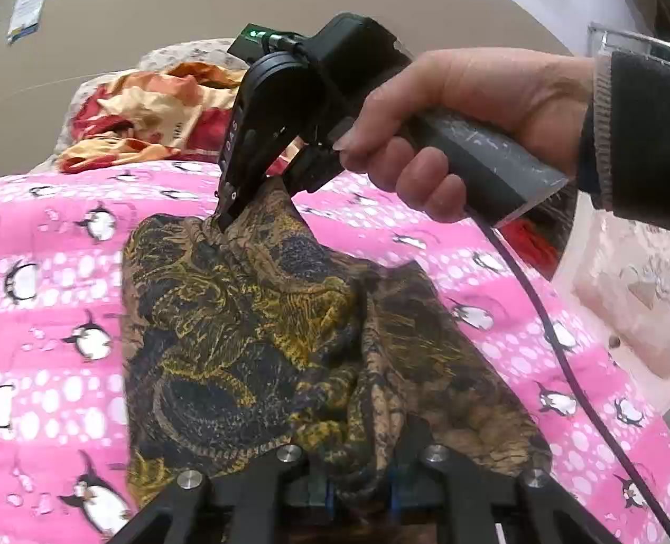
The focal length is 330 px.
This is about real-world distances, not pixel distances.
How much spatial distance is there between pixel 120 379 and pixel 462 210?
9.40 inches

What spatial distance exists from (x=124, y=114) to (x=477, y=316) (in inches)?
29.44

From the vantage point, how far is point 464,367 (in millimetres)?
234

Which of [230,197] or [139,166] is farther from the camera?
[139,166]

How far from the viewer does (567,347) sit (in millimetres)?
303

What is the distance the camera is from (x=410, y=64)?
12.5 cm

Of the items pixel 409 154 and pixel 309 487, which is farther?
pixel 409 154

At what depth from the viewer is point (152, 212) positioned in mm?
303

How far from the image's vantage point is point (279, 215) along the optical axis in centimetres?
18.2

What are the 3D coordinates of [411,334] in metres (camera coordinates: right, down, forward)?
(0.066, 0.053, 0.270)

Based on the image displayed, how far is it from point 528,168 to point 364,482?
12.8 cm

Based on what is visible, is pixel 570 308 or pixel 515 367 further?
pixel 570 308

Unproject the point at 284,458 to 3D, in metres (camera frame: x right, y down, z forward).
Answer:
(-0.014, 0.048, 0.075)

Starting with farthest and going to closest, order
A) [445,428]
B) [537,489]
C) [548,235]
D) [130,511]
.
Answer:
[548,235]
[445,428]
[130,511]
[537,489]

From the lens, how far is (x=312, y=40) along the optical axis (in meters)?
0.140

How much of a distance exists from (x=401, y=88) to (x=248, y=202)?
0.127m

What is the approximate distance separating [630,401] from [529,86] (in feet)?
1.247

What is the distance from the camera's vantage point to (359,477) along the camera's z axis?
0.070 m

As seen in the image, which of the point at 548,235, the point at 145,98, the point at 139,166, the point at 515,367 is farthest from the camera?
the point at 548,235

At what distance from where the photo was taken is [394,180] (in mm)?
145

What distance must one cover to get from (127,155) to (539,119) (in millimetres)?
571

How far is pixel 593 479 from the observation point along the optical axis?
0.168 meters

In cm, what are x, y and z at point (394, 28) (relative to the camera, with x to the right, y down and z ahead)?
(22.0, -103.6, 107.1)
